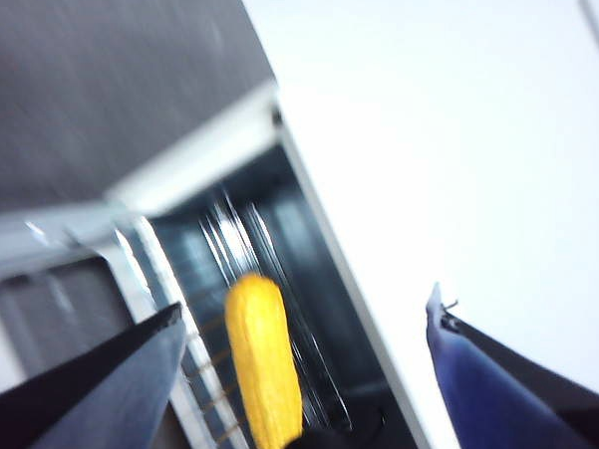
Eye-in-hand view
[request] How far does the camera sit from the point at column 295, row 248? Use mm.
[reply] That's 492 millimeters.
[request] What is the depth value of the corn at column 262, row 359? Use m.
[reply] Estimated at 0.313 meters.
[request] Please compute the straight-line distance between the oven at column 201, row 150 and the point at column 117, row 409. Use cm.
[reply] Best guess: 26.7 centimeters.
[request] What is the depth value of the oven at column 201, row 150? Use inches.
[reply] Close to 12.5 inches.
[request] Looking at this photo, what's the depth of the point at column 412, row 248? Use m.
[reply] Depth: 0.412 meters.
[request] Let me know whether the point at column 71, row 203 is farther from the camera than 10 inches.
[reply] yes
